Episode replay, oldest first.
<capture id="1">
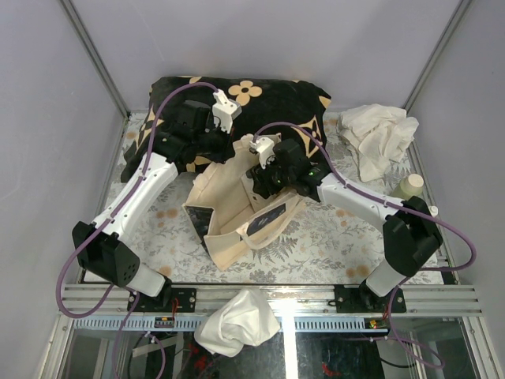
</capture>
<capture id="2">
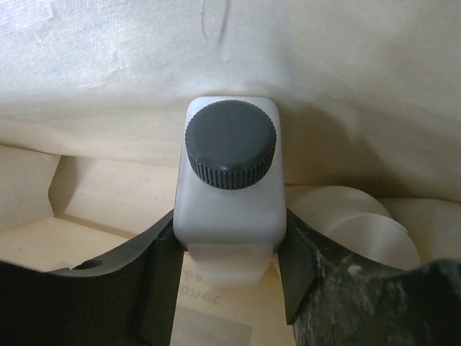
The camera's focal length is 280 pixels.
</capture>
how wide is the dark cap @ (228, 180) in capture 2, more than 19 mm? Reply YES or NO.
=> YES
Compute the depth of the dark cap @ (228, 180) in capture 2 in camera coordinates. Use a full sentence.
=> The camera sees the dark cap @ (228, 180) in capture 2 at a depth of 96 mm.
